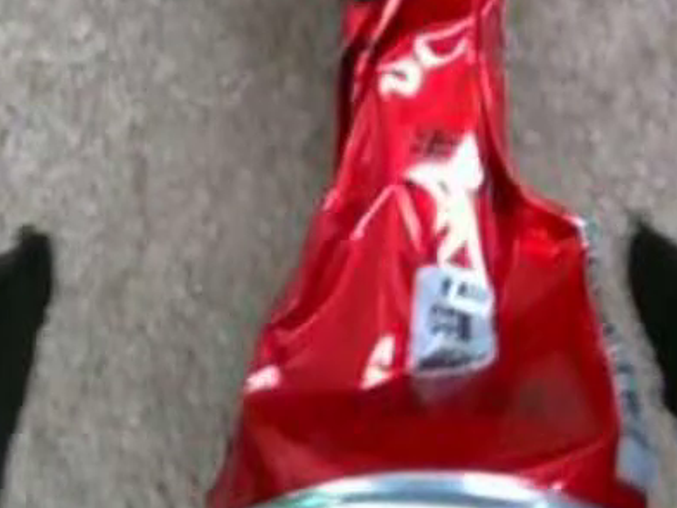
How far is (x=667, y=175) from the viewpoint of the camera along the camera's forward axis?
5.65 inches

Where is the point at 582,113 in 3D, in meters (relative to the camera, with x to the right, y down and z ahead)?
(0.040, -0.017, 0.144)

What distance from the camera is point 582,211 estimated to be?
0.470 feet

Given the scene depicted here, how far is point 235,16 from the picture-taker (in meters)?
0.145

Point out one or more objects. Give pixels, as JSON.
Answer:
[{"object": "crushed red can", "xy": [420, 230]}]

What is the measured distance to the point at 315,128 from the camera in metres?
0.143

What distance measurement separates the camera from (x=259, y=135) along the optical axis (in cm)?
14.2

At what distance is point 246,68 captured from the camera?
144 millimetres

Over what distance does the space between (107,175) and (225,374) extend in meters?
0.032

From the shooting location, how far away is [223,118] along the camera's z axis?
0.142 m

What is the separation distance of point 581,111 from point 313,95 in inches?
1.75

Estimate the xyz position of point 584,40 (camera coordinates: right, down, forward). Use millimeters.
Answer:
(41, -27, 146)

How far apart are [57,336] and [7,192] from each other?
2.1cm

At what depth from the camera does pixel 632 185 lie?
0.470 ft
